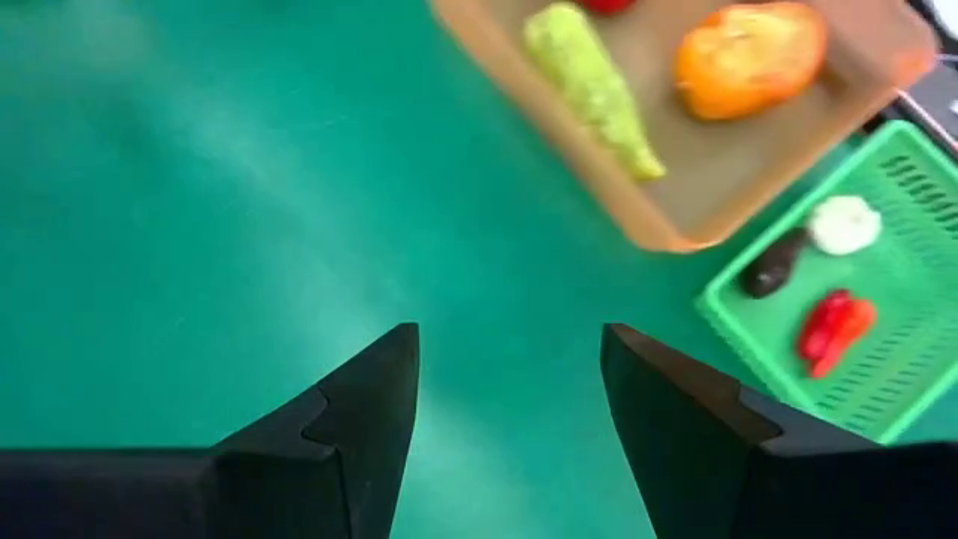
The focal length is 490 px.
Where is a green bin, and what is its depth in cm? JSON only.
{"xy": [883, 301], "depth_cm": 29.9}
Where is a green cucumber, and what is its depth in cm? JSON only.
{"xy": [592, 81], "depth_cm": 27.8}
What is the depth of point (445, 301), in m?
0.31
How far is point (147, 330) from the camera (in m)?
0.31
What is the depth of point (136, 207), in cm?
31.9
